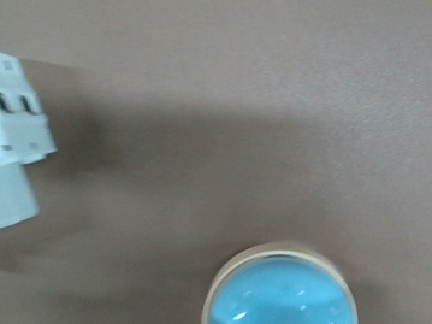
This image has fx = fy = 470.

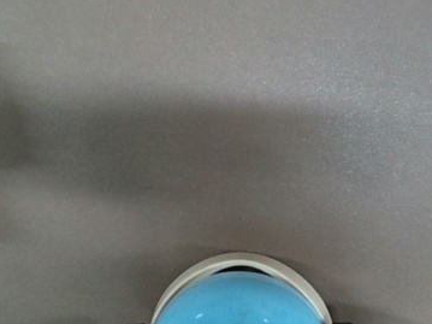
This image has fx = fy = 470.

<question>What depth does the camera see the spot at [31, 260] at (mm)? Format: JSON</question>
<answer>{"answer_mm": 168}</answer>
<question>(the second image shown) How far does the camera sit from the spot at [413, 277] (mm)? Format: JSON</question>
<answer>{"answer_mm": 153}</answer>
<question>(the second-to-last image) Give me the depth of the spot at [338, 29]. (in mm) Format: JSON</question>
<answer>{"answer_mm": 187}</answer>
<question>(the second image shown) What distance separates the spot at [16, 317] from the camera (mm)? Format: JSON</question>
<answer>{"answer_mm": 170}</answer>
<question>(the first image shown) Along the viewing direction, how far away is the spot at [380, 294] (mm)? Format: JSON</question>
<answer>{"answer_mm": 192}</answer>
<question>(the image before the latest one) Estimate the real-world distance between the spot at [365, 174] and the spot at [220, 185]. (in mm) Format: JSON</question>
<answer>{"answer_mm": 61}</answer>
